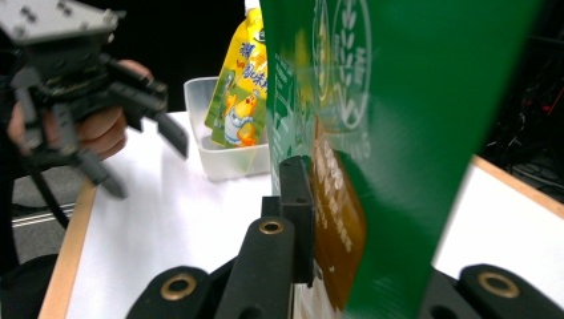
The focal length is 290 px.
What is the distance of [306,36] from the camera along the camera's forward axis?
0.083 meters

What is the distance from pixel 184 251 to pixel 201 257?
1.9 cm

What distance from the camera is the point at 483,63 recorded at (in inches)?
1.18

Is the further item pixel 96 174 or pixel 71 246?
pixel 71 246

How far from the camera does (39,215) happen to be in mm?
1235

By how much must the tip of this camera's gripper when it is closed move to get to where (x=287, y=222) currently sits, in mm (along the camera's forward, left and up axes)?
(-38, 7, -10)

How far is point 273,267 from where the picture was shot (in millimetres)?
59

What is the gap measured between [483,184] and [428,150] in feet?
1.417

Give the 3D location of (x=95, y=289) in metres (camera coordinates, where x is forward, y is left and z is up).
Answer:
(0.242, 0.157, -0.110)

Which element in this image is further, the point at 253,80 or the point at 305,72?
the point at 253,80

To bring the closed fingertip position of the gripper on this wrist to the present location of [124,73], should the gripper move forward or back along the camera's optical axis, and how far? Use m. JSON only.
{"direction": "forward", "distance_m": 0.140}

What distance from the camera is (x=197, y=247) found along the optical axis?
11.12 inches

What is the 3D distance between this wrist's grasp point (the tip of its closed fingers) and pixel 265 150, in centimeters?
24.4

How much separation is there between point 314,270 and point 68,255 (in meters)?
0.284

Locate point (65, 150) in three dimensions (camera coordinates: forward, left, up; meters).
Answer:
(0.200, 0.150, 0.006)

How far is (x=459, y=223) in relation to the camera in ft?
1.056

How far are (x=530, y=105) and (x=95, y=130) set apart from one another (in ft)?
6.717

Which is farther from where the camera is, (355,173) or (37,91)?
(37,91)

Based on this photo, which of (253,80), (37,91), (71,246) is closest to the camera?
(37,91)

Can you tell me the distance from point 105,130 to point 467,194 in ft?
1.362

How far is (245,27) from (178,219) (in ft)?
0.870

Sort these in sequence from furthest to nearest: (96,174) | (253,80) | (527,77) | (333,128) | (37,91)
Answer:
(527,77), (253,80), (37,91), (96,174), (333,128)

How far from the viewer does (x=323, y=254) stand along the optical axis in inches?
3.13

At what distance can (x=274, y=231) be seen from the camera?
7.1cm

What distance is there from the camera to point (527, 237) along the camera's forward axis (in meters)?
0.309

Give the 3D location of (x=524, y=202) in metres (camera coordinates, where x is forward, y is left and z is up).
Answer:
(0.357, -0.303, -0.054)

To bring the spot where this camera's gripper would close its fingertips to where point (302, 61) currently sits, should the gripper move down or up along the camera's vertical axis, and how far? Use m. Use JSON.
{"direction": "up", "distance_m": 0.037}
